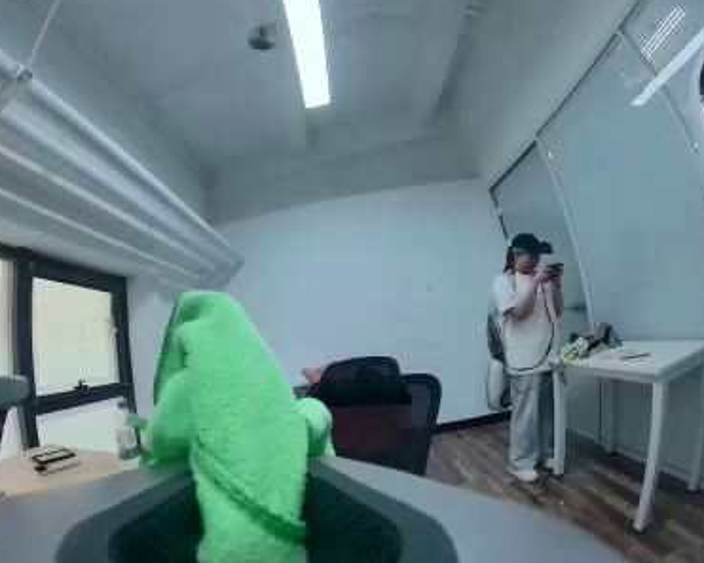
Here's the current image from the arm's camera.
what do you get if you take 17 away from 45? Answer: you get 28.
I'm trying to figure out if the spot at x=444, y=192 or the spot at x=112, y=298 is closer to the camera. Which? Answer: spot at x=112, y=298
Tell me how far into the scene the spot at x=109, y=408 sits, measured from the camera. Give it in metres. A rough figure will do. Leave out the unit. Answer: 1.4
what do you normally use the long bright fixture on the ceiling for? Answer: it's used to light up the room.
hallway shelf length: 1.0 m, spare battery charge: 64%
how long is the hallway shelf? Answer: the hallway shelf is 1.0 m long.
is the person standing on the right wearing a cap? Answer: yes, a dark one
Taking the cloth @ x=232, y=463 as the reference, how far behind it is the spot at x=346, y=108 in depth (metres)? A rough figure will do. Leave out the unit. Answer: 3.1
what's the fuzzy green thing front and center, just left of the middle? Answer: it's a bright green piece of cloth, like a towel.
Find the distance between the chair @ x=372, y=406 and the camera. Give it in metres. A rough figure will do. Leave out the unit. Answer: 1.0
